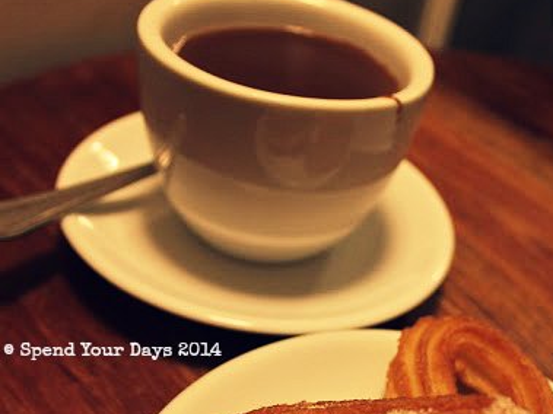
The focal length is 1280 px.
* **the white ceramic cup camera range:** 42cm
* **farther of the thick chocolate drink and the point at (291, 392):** The thick chocolate drink
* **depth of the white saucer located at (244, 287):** 46cm
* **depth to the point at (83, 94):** 56cm
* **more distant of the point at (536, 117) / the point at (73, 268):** The point at (536, 117)
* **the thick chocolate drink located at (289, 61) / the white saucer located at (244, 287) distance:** 9cm
